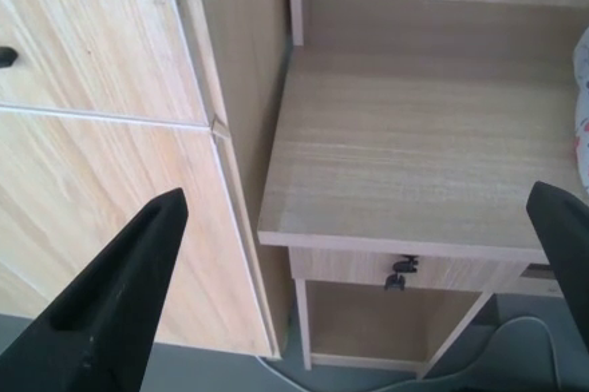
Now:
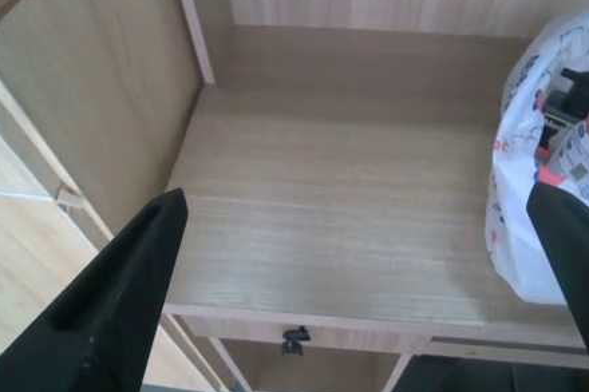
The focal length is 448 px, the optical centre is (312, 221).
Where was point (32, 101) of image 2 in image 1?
[213, 32]
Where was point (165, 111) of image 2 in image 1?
[271, 66]
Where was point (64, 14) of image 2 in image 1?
out of view
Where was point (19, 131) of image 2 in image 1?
[200, 60]
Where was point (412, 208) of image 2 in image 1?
[504, 153]
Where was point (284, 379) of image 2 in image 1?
[337, 341]
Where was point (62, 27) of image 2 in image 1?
out of view
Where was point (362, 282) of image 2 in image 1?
[469, 216]
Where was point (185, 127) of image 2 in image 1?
[279, 85]
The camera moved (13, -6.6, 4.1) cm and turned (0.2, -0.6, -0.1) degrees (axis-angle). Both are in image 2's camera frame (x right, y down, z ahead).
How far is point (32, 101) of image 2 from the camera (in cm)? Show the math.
Same point in image 1: (213, 32)
Lens distortion: small
Corrected for the turn = (213, 32) rotated by (-0.2, 0.6, 0.1) degrees = (218, 34)
Parallax in x = 218 - 32 = 186 px
Pixels from centre = 218 - 312 = -94 px
Depth = (focal length * move right - pixels from centre * move ahead) / parallax = (448 * 13 - (-94) * 4.1) / 186 = (5824 - (-385.4)) / 186 = 6209.4 / 186 = 33.4 cm
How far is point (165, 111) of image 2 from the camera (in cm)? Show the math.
Same point in image 1: (271, 66)
Lens distortion: small
Corrected for the turn = (271, 66) rotated by (-0.2, 0.6, 0.1) degrees = (276, 68)
Parallax in x = 276 - 165 = 111 px
Pixels from centre = 276 - 312 = -36 px
Depth = (focal length * move right - pixels from centre * move ahead) / parallax = (448 * 13 - (-36) * 4.1) / 111 = (5824 - (-147.6)) / 111 = 5971.6 / 111 = 53.8 cm
